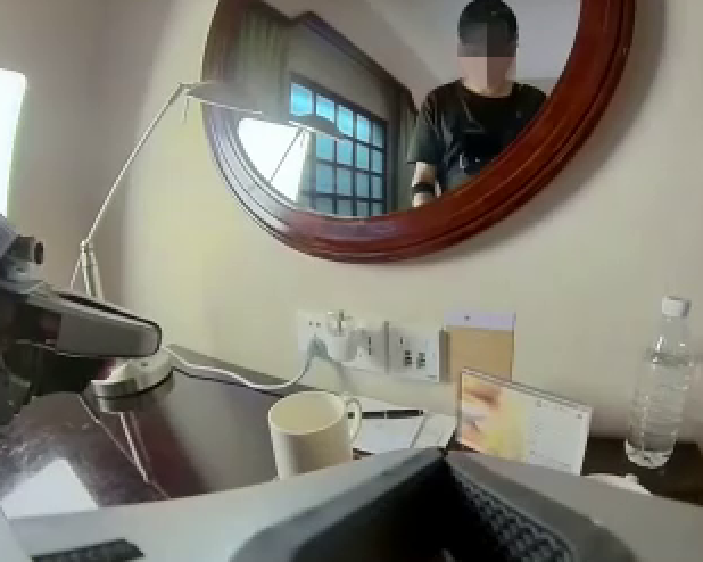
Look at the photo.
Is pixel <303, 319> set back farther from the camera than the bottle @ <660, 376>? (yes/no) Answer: yes
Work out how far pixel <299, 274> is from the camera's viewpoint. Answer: 625 mm
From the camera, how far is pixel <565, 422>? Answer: 302 mm
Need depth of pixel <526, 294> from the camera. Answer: 412 mm
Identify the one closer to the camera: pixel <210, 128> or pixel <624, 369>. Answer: pixel <624, 369>
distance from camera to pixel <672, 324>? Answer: 267 mm
